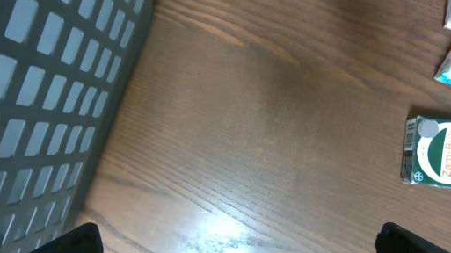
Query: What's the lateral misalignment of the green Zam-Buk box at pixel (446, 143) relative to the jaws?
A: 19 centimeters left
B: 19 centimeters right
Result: B: 19 centimeters right
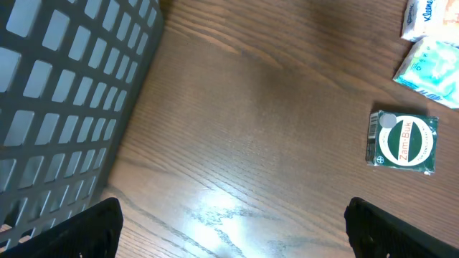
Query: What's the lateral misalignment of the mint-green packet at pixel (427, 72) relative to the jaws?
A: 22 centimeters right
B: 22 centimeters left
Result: A: 22 centimeters right
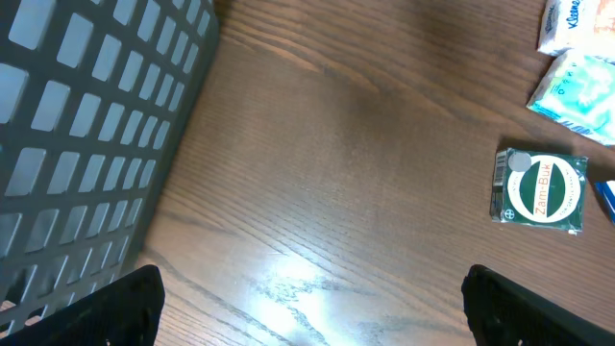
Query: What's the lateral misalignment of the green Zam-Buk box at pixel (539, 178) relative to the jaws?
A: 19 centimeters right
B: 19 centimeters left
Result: A: 19 centimeters right
